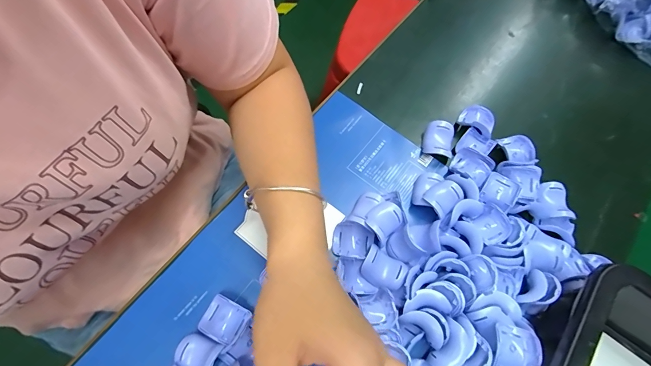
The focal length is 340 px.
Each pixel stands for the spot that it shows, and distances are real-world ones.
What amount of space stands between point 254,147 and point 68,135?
131mm

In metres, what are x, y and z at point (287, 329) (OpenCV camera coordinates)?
(-0.021, 0.080, 0.189)

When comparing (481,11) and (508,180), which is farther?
(481,11)

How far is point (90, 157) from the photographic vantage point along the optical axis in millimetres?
204

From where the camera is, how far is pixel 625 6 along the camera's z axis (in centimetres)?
41.9

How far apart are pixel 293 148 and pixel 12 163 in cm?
17.4

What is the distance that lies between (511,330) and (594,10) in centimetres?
43.2

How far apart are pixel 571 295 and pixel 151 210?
0.404 m

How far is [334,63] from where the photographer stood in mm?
773

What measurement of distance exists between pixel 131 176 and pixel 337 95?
23.3cm

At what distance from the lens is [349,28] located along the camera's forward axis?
77.6 cm

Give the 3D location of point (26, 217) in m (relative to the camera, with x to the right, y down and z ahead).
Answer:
(-0.176, 0.020, 0.202)

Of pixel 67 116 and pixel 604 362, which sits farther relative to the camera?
pixel 604 362

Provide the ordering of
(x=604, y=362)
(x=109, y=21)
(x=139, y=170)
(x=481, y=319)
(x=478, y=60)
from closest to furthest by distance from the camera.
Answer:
1. (x=109, y=21)
2. (x=139, y=170)
3. (x=481, y=319)
4. (x=604, y=362)
5. (x=478, y=60)

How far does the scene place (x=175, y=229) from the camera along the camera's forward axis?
378mm

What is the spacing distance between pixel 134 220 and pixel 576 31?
59.7 cm

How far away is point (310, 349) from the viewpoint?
0.595 ft

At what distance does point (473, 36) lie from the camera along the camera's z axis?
426 millimetres

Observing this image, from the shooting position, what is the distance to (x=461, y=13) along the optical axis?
448 mm

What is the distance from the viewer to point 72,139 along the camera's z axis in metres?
0.193

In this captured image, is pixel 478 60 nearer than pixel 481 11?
Yes

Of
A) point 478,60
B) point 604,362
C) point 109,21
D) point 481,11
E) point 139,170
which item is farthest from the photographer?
point 481,11

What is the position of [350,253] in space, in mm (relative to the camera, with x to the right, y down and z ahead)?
(22, 62, 304)
